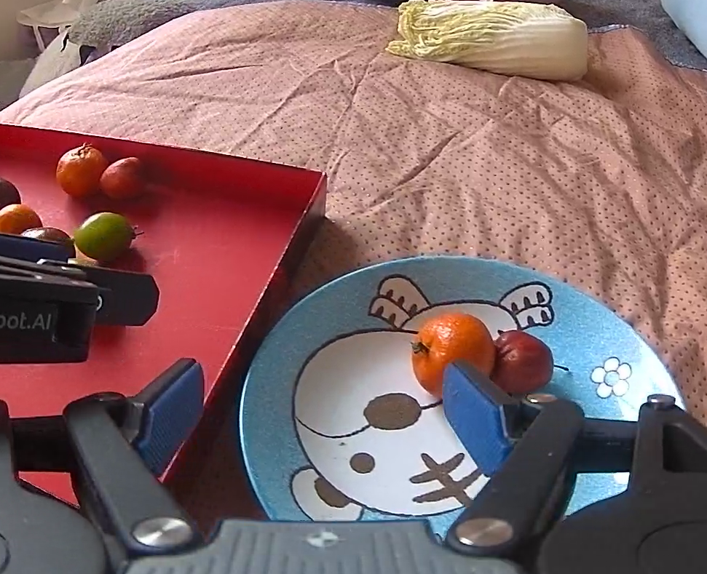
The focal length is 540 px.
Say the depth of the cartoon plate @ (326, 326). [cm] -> 27.3
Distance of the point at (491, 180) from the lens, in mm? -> 374
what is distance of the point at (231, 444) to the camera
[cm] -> 22.7
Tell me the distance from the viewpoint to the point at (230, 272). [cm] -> 30.7
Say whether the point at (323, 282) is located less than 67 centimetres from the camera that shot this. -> Yep
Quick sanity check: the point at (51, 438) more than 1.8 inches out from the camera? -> Yep
